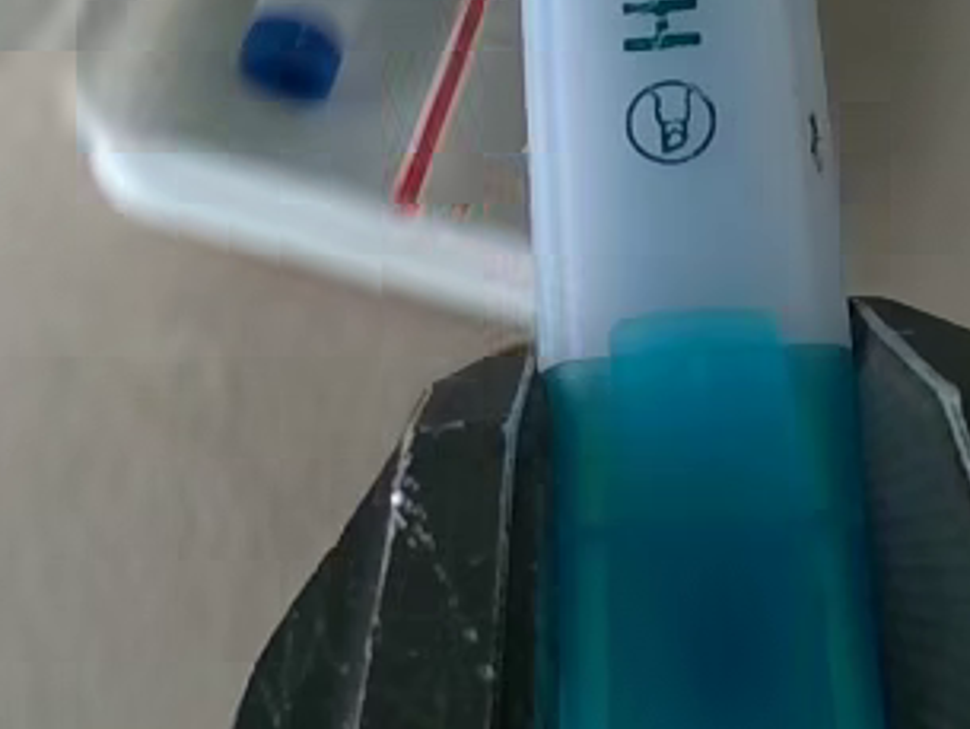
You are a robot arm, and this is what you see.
Does the width of the blue cap located at (291, 52) exceed 1 inch?
No.

